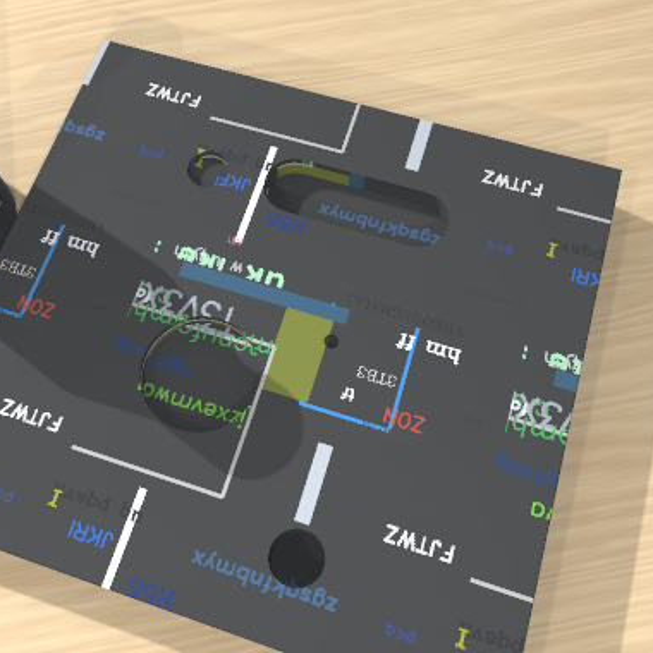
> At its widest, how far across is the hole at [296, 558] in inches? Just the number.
0.7
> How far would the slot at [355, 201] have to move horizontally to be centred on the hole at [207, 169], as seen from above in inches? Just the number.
2.2
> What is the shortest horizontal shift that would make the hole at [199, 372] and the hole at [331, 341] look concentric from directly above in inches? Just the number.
1.8
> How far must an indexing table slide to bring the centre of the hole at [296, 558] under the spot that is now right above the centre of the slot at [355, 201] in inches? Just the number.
4.9
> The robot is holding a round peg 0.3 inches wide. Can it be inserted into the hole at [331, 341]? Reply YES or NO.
NO.
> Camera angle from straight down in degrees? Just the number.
20
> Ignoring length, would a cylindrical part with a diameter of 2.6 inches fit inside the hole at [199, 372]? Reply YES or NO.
NO.
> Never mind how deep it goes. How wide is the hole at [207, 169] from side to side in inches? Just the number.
0.6
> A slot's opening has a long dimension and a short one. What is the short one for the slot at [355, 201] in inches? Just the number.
0.9
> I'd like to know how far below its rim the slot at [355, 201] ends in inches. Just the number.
0.4
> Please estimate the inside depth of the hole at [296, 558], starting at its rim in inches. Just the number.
0.6
